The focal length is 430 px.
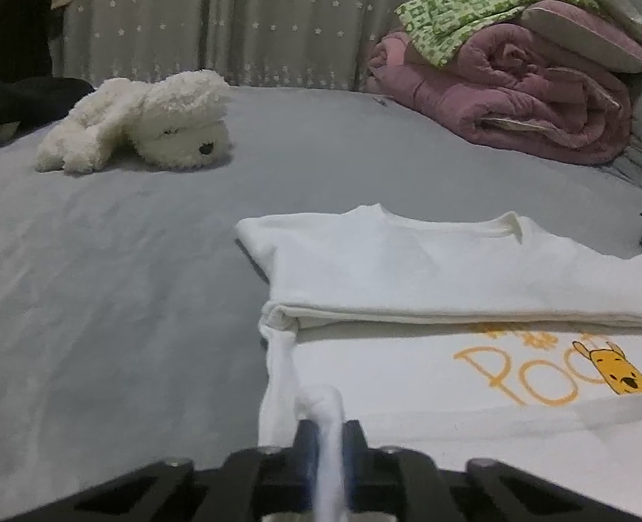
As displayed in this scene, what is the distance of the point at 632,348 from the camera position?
0.791ft

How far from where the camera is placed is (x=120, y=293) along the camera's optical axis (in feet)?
0.793

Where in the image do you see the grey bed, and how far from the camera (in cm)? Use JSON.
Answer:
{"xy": [45, 298], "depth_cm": 22.6}

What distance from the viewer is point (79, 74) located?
197.4 centimetres

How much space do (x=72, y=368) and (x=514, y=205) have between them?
49.5 centimetres

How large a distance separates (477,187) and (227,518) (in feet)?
1.773

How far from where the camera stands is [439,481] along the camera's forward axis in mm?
79

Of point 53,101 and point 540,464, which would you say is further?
point 53,101

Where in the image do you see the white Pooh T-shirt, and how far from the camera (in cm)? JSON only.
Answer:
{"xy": [446, 378], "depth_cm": 19.9}

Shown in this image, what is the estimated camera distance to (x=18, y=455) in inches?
5.16

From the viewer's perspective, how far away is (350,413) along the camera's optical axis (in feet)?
0.575

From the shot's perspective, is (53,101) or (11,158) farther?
(53,101)

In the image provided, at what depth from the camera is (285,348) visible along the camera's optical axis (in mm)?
203

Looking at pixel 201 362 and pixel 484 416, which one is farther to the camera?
pixel 201 362

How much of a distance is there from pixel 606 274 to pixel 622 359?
0.117m

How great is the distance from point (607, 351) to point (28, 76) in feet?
8.546

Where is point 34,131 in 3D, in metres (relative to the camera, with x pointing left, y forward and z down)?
(0.575, 0.704, -0.287)

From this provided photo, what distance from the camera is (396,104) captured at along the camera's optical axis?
121.6cm

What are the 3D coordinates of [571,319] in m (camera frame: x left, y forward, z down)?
(-0.168, 0.251, 0.033)
